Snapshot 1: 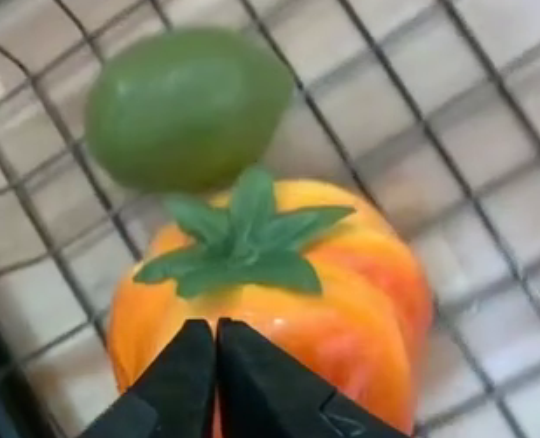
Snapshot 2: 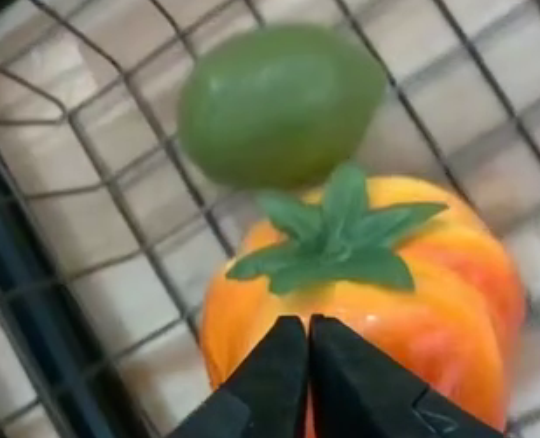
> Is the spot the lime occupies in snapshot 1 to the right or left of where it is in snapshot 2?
left
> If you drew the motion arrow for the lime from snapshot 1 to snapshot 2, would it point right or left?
right
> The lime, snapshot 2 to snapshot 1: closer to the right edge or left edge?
left edge
